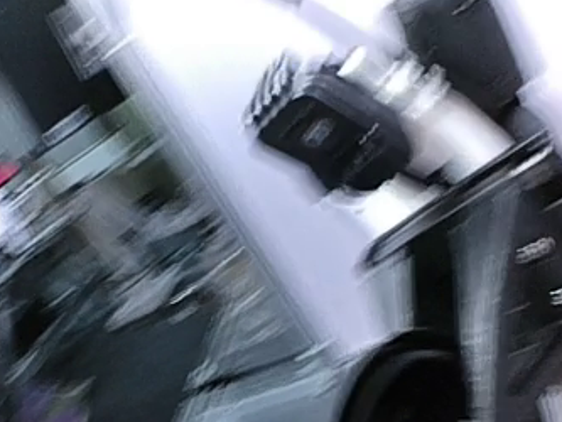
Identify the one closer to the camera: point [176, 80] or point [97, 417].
point [176, 80]
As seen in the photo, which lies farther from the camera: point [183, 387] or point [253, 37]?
point [183, 387]
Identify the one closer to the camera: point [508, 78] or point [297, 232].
point [508, 78]
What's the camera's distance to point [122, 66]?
~66.0 centimeters
